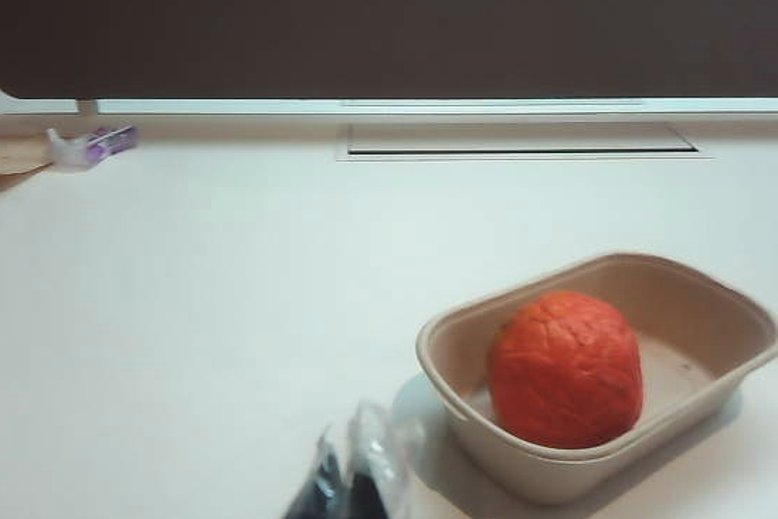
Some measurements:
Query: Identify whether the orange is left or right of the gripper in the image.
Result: right
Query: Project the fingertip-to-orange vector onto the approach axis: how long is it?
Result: about 148 millimetres
